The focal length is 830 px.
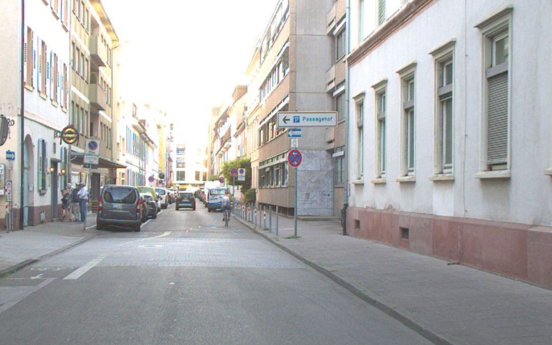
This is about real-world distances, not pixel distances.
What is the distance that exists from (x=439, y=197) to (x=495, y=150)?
10.7 feet

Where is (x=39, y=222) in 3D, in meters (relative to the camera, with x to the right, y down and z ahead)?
(-9.44, 1.92, 32.69)

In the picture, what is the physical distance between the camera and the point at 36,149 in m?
32.1

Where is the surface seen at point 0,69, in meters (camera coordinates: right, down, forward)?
(-9.70, -3.46, 28.83)

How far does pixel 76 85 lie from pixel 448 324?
36399 mm

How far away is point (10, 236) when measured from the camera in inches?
1024

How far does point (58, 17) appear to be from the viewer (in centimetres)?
3693

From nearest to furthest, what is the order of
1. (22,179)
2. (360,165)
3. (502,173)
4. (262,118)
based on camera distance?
(502,173) < (360,165) < (22,179) < (262,118)

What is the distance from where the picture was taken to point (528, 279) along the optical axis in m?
13.3

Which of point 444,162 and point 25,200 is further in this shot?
point 25,200

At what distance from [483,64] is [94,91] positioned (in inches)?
1449

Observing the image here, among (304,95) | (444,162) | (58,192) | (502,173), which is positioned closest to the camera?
(502,173)

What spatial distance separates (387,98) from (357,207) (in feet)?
16.5

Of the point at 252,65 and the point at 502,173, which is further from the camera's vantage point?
the point at 252,65

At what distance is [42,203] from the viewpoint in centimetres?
3328

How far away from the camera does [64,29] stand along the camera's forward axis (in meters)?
38.9

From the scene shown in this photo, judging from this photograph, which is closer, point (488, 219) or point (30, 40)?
point (488, 219)

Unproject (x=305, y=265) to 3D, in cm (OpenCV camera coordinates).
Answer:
(66, 194, 1828)

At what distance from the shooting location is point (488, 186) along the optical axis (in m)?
15.4

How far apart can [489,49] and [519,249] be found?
151 inches

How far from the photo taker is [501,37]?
50.2 ft

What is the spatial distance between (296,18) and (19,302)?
36751 millimetres

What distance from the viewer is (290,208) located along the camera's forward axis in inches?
1931
